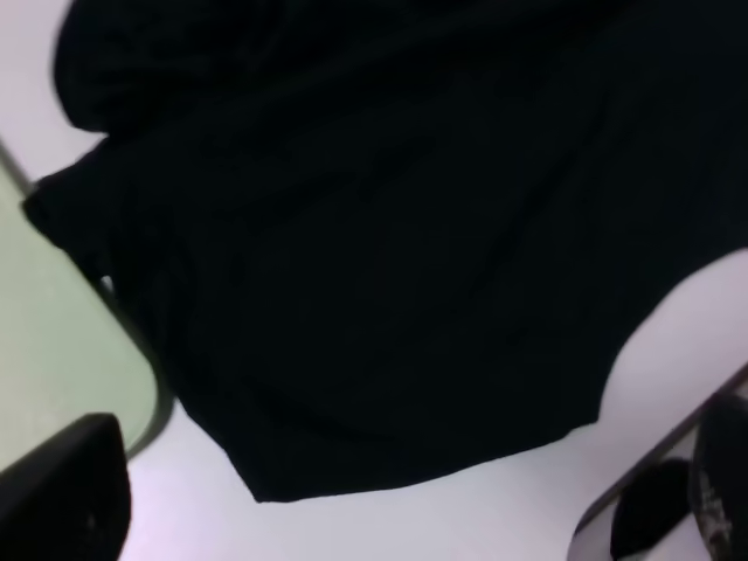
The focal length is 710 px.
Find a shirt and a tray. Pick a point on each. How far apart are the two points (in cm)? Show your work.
Shirt: at (386, 234), depth ≈ 41.6 cm
Tray: at (53, 351), depth ≈ 40.0 cm
Gap across the image ≈ 19.7 cm
Depth gap = 41.6 - 40.0 = 1.6 cm
Straight-line distance = √(gap across the image² + depth gap²) = √(19.7² + 1.6²) = 19.8 cm
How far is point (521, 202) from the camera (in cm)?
41.9
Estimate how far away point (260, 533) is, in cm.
38.5
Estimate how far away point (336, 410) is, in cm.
39.7
